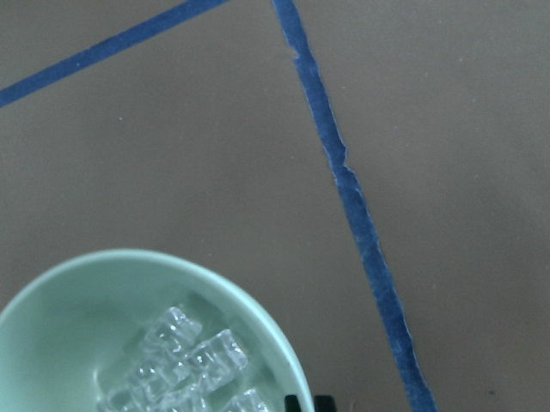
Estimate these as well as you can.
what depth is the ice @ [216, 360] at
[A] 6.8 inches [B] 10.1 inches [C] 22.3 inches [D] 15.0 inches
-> [A]
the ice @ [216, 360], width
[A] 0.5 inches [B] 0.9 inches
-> [B]
